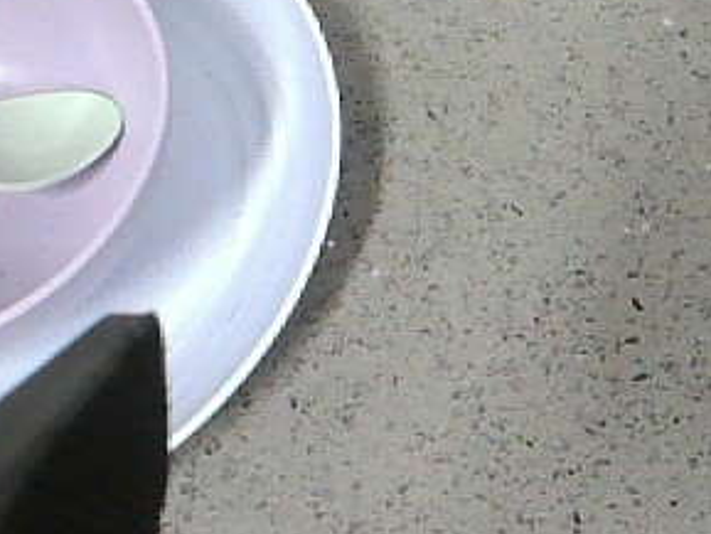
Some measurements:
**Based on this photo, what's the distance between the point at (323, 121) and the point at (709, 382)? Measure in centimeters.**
13

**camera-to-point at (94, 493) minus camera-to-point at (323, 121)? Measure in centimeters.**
-24

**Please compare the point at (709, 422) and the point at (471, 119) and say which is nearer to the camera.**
point at (709, 422)

